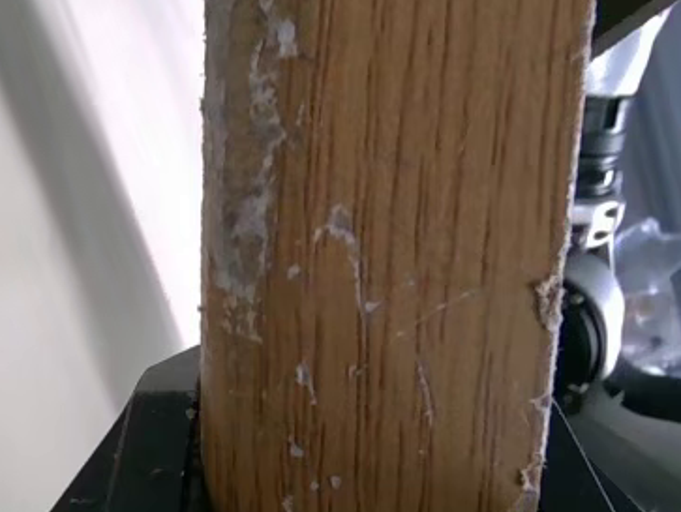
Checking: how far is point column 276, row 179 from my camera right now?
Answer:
6.0 centimetres
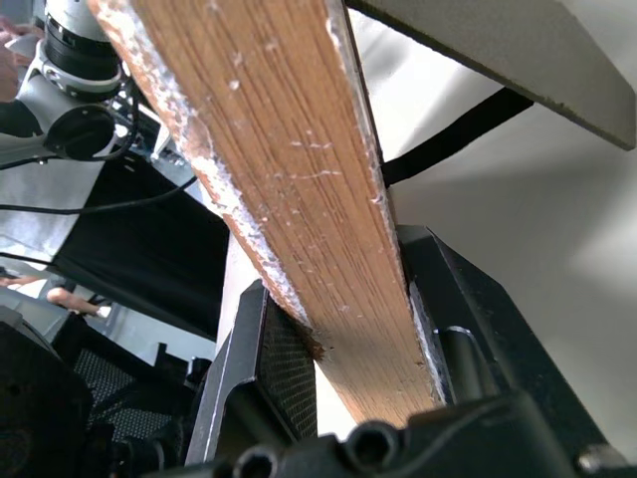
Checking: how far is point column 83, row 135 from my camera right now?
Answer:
35.5 centimetres
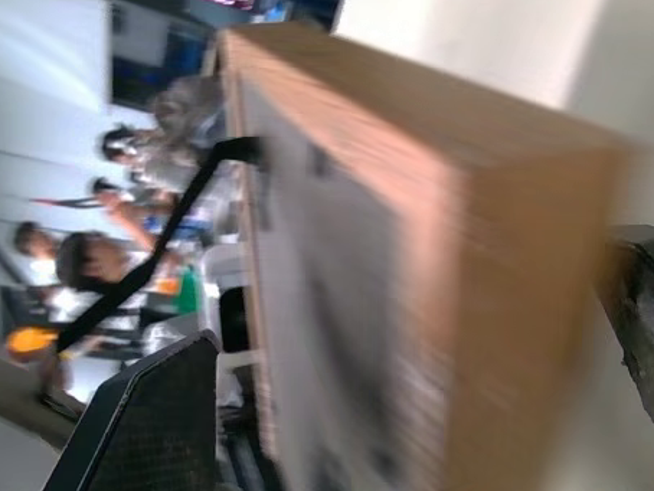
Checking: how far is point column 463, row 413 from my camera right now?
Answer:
7.7 centimetres
